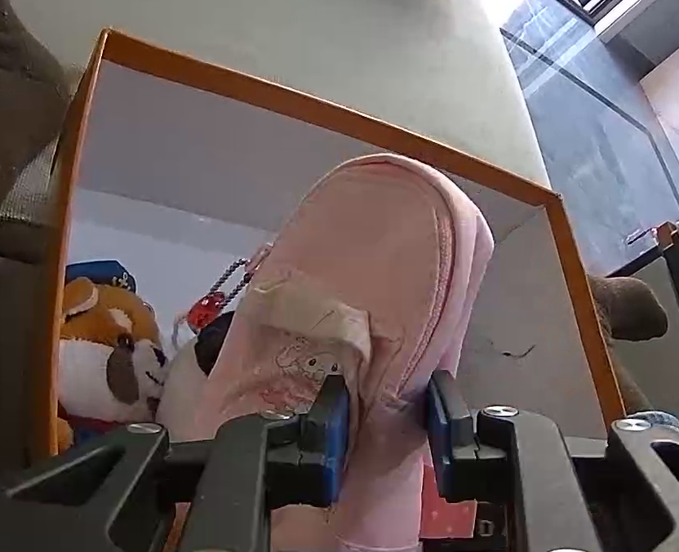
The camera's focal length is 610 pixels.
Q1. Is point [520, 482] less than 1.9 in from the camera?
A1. No.

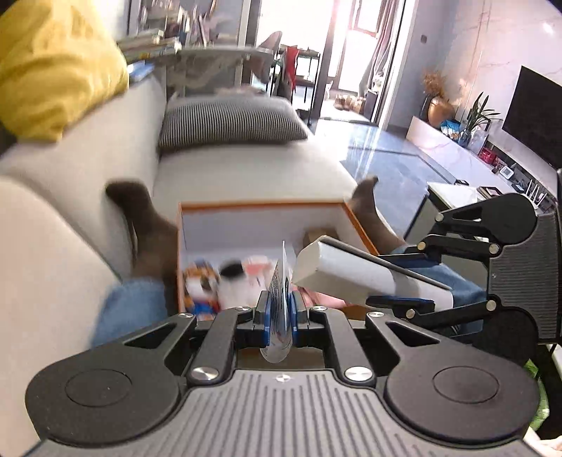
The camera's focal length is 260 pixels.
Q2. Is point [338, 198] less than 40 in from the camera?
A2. Yes.

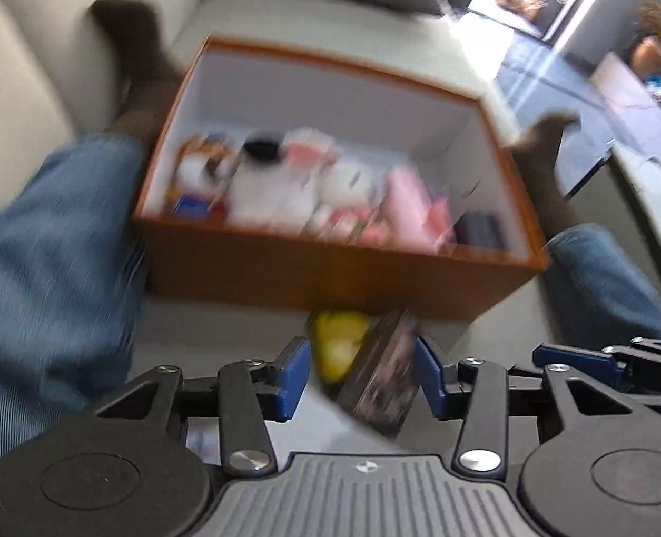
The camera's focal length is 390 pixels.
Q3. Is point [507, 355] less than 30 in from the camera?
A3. Yes.

